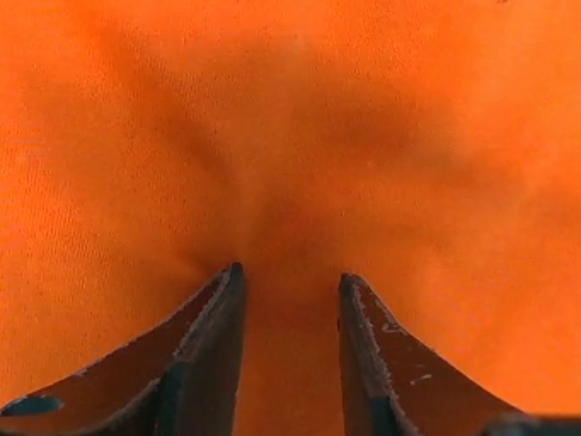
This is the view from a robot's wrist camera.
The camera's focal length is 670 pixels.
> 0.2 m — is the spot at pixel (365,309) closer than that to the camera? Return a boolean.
True
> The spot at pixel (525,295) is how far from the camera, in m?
0.172 m
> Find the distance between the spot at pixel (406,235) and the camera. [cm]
15.9 cm
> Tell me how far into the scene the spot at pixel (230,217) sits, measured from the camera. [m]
0.146 m
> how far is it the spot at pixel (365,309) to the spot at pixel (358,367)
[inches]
0.8 in
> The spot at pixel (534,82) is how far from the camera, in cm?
15.7 cm
